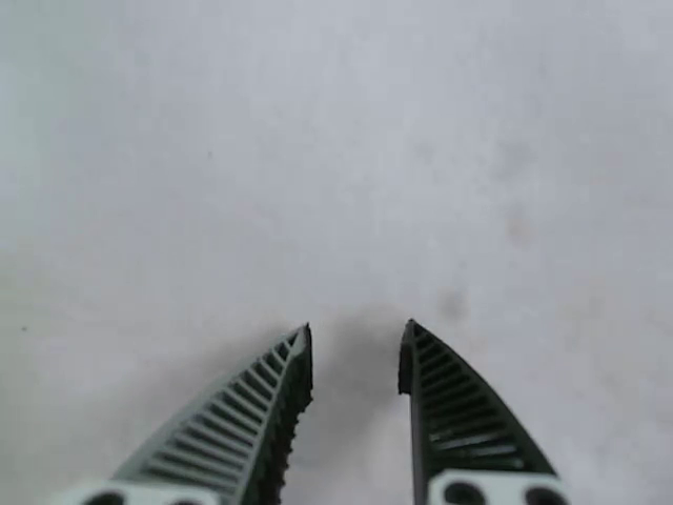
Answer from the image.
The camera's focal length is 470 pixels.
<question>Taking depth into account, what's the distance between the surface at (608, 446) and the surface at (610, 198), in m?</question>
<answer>About 0.068 m.</answer>
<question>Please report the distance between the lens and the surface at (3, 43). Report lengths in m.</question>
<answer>About 0.129 m.</answer>
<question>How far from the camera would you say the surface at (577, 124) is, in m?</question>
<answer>About 0.128 m.</answer>
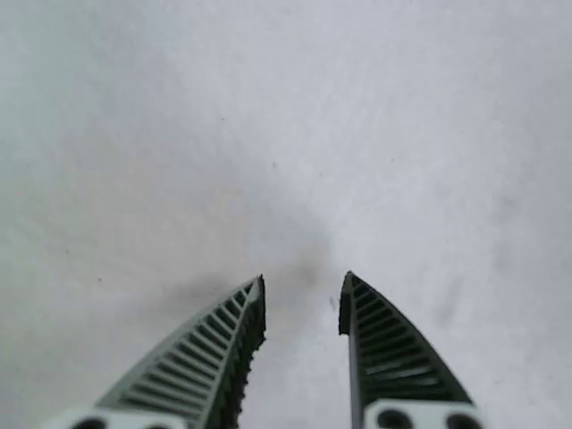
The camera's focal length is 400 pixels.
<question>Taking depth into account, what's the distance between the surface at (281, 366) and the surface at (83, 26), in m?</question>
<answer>About 0.133 m.</answer>
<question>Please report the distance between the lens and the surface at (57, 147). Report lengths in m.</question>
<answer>About 0.136 m.</answer>
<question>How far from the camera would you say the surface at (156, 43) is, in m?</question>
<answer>About 0.137 m.</answer>
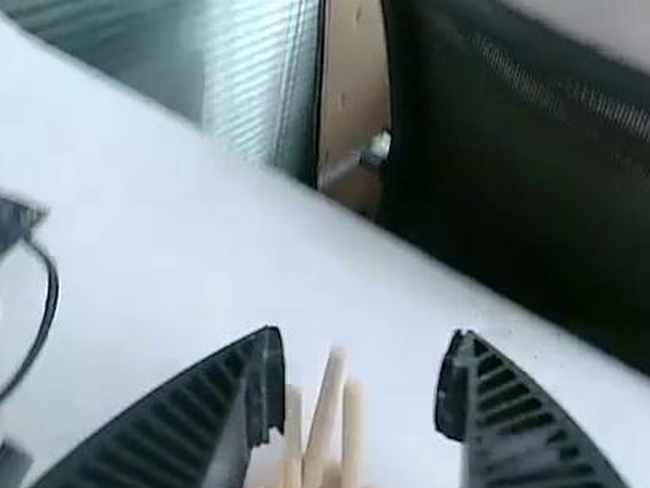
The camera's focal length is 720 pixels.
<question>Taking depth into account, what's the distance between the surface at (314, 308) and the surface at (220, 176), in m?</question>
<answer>About 0.139 m.</answer>
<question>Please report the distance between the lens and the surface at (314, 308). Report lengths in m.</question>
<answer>About 0.444 m.</answer>
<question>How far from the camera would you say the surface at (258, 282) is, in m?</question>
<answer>About 0.452 m.</answer>
